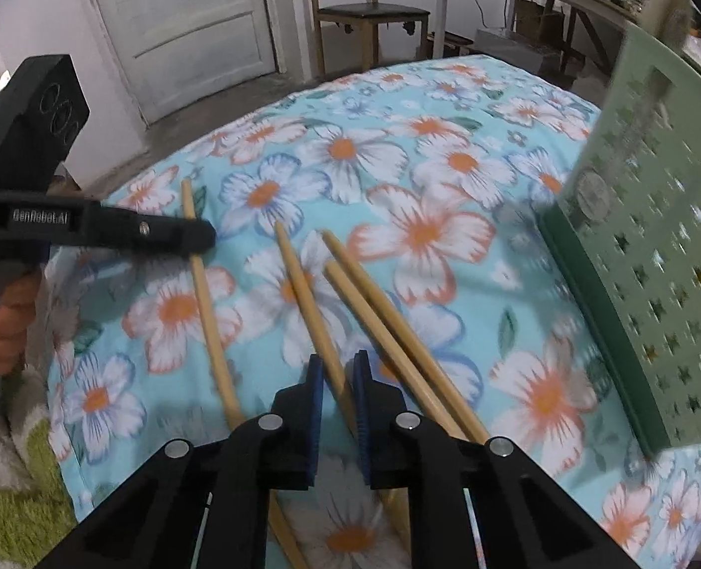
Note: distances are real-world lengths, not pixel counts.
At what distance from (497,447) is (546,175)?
0.631 ft

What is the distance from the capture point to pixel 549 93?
24.2 cm

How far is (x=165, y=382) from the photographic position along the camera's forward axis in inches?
4.72

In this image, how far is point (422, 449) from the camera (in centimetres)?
6.6

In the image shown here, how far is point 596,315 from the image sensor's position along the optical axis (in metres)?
0.126

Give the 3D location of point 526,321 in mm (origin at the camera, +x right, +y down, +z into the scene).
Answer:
(84, 17, 129)

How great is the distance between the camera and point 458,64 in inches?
11.91

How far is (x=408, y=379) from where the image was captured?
11.7cm

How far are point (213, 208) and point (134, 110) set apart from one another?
1.521 m

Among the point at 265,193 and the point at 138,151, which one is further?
the point at 138,151

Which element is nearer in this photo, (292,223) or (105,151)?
(292,223)

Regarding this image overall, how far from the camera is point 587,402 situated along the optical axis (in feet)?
0.354

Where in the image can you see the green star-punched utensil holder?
[647, 279]

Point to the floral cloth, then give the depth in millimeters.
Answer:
(439, 109), 224 millimeters

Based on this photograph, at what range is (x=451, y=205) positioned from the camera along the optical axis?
0.158m

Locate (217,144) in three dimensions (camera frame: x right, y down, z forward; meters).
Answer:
(-0.105, -0.113, 0.211)

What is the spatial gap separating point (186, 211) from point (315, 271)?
0.096 m

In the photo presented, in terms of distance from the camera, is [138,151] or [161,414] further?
[138,151]

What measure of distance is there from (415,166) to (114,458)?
22.9 cm
